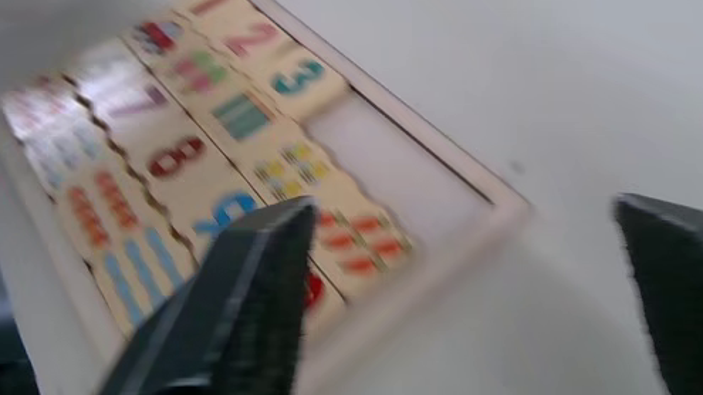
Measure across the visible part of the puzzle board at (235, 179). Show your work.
Physical size ≈ 13.1 cm
Edge pixels: (74, 306), (368, 76)
Size in the image = √((368 − 74)² + (306 − 76)²) = 373 px
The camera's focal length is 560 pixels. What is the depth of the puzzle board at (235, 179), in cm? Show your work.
Distance = focal length × physical size ÷ size in the image = 560 × 13.1 ÷ 373 = 19.7 cm
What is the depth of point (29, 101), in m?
0.236
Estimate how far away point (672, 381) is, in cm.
8.3
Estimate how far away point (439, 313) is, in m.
0.164
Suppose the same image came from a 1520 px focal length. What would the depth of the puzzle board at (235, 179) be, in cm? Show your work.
Distance = focal length × physical size ÷ size in the image = 1520 × 13.1 ÷ 373 = 53.4 cm
